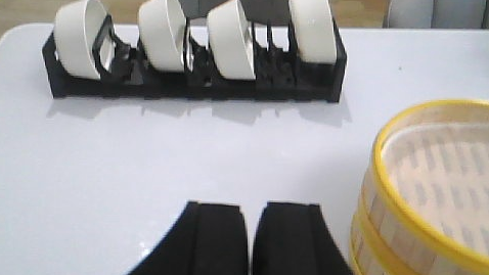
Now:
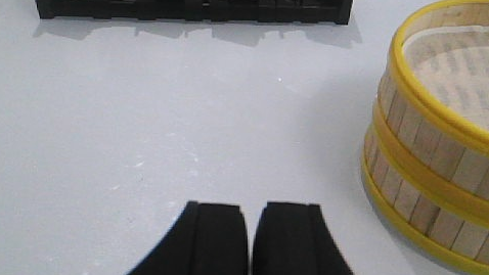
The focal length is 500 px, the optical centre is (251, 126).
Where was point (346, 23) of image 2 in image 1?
[337, 101]
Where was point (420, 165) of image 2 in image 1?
[399, 261]
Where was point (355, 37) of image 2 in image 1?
[345, 115]
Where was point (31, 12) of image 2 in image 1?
[44, 92]
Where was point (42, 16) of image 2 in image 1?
[55, 96]
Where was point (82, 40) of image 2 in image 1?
[92, 120]
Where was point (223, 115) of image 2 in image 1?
[222, 197]
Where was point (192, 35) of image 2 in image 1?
[194, 114]
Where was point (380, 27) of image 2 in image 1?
[368, 105]
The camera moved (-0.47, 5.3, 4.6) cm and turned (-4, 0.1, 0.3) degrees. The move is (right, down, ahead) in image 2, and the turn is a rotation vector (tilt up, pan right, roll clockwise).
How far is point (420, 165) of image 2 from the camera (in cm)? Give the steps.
Match in image 1: (399, 261)
Lens distortion: small
Corrected for the turn = (399, 261) rotated by (4, -0.1, -0.3) degrees = (396, 223)
Disparity in y = 223 − 165 = 58 px
Pixels from centre = 223 − 126 = 97 px
Depth = (focal length × move down − pixels from centre × move ahead) / disparity = (500 × 5.3 − 97 × 4.6) / 58 = (2650 − 446.2) / 58 = 2203.8 / 58 = 38.0 cm
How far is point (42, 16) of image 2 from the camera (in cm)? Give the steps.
Match in image 1: (55, 96)
Lens distortion: small
Corrected for the turn = (55, 96) rotated by (4, -0.1, -0.3) degrees = (52, 62)
Disparity in y = 62 − 16 = 46 px
Pixels from centre = 62 − 126 = -64 px
Depth = (focal length × move down − pixels from centre × move ahead) / disparity = (500 × 5.3 − (-64) × 4.6) / 46 = (2650 − (-294.4)) / 46 = 2944.4 / 46 = 64.0 cm
